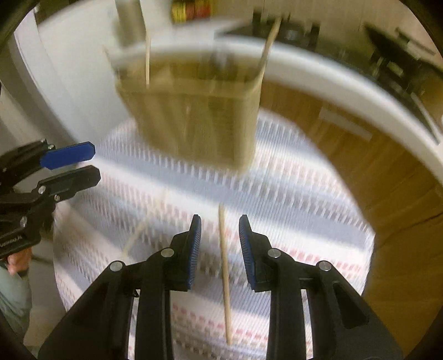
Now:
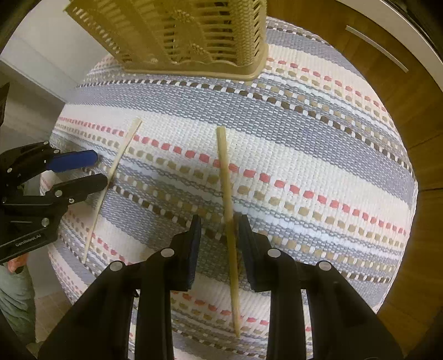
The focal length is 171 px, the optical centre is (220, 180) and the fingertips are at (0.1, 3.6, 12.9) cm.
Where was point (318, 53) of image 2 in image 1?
[291, 144]
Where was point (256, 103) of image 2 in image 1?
[244, 188]
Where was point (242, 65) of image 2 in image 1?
[237, 160]
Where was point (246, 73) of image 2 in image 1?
[239, 165]
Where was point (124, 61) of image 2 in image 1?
[153, 144]
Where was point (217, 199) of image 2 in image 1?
[217, 254]
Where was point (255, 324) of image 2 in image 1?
[242, 335]
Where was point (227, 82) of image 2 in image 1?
[226, 171]
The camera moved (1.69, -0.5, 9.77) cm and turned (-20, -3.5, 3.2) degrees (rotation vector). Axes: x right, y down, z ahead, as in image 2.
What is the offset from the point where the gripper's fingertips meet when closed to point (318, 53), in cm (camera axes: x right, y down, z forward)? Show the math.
In image 1: (291, 144)
Lens distortion: too large to triangulate
Depth by eye ≈ 15.1 cm
Right of the camera ≈ 13.1 cm
Down from the camera ≈ -17.0 cm
From the fingertips = (right, down, depth) - fingertips = (13.1, -17.0, 15.1) - (0.1, 3.6, 12.9) = (13.0, -20.6, 2.2) cm
Between the fingers? no
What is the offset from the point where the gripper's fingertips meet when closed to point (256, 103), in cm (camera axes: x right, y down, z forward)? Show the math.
In image 1: (244, 188)
Lens distortion: too large to triangulate
Depth by eye ≈ 15.7 cm
Right of the camera ≈ 3.6 cm
Down from the camera ≈ -7.7 cm
From the fingertips = (right, down, depth) - fingertips = (3.6, -7.7, 15.7) - (0.1, 3.6, 12.9) = (3.5, -11.3, 2.8) cm
Between the fingers? no
